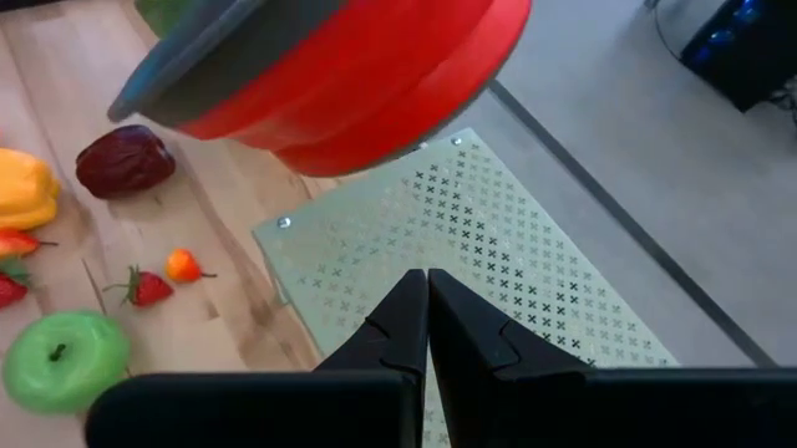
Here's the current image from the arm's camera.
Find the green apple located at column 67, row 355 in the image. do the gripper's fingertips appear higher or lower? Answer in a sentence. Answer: In the image, the gripper's fingertips appear higher than the green apple located at column 67, row 355.
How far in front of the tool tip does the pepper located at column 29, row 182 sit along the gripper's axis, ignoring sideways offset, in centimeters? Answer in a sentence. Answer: The remaining forward travel before the fingers are even with the pepper located at column 29, row 182 is 26.5 centimeters.
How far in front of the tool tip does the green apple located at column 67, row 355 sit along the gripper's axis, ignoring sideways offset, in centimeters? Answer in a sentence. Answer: The remaining forward travel before the fingers are even with the green apple located at column 67, row 355 is 15.0 centimeters.
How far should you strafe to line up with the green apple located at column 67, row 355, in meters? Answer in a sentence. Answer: The left/right displacement of the green apple located at column 67, row 355 relative to the tool tip is 0.257 meters left.
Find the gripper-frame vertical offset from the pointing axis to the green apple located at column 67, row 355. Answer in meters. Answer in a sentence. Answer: The up/down move of the end effector in its own frame that lines it up with the green apple located at column 67, row 355 is 0.143 meters down.
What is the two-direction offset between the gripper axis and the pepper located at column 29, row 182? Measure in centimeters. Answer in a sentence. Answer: To center the pepper located at column 29, row 182 on the tool axis, the gripper moves 35.2 centimeters left and 4.1 centimeters down.
